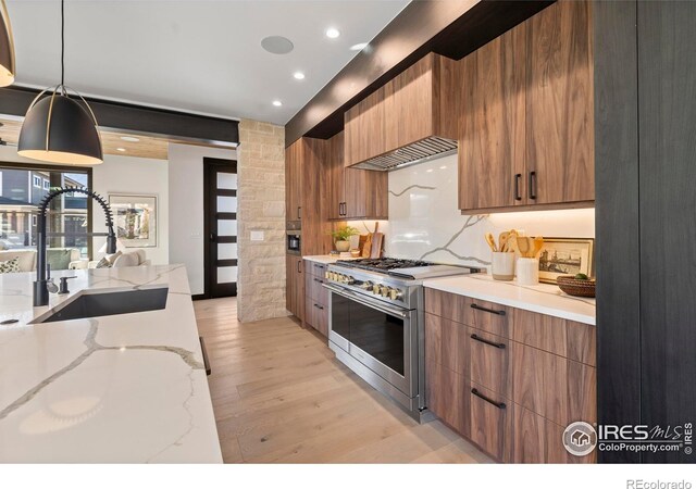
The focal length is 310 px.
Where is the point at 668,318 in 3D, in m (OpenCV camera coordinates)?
(0.96, 0.22, 0.92)

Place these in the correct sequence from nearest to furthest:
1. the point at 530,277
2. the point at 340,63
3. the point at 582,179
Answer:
1. the point at 582,179
2. the point at 530,277
3. the point at 340,63

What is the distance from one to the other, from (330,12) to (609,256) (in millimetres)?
2188

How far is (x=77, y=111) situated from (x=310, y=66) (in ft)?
5.96

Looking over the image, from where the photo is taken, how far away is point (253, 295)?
408 centimetres

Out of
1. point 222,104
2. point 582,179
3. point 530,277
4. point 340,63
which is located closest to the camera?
point 582,179

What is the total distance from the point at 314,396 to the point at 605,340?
1.81 meters

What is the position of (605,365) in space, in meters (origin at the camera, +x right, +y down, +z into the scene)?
(0.88, 0.42, 1.05)

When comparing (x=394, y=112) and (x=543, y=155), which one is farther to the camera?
(x=394, y=112)

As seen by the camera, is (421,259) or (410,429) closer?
(410,429)

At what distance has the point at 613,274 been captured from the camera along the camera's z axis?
1021 millimetres

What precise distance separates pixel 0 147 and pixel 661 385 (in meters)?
8.16

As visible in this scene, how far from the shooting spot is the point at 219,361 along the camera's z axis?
2846mm

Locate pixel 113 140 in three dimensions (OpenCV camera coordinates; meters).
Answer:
(-3.74, -1.66, 4.90)

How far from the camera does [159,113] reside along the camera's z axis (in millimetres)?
3629

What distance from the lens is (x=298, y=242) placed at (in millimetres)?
3893

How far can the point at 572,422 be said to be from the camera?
1226 millimetres

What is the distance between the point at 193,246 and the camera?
5.48 meters

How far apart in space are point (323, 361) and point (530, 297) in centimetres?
193

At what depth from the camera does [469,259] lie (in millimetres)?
2314

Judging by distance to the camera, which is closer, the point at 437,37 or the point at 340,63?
the point at 437,37

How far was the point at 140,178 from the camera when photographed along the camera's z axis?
234 inches

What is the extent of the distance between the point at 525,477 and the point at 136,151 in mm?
6806
